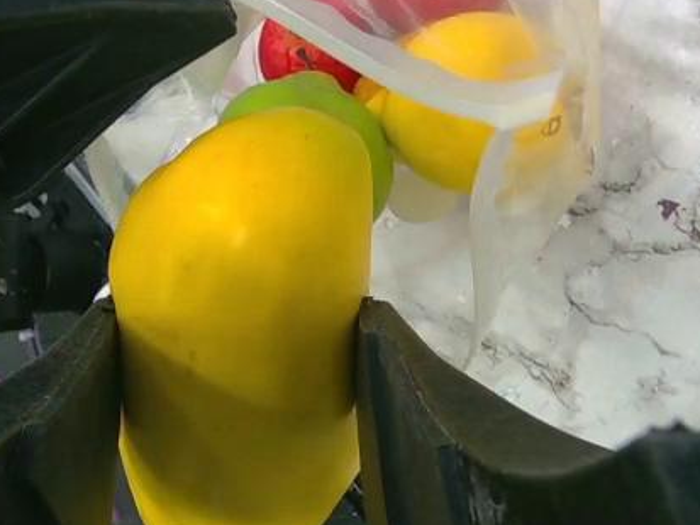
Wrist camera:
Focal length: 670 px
1. Check if the point at <82, 326> is closer to camera than the point at <116, 43>.
Yep.
2. Looking at this photo, would you say the point at <277, 339> is nearer to the camera than the point at <548, 287>?
Yep.
3. Report the depth value at the point at <285, 256>. [inches] Roughly is fine. Leave out the unit.
5
4. Depth estimate for the point at <102, 43>, please. [inches] Roughly is fine. Leave out the unit.
6
5. What is the depth value of the point at <156, 175>? [inches] Roughly is fine. Leave out the unit.
5
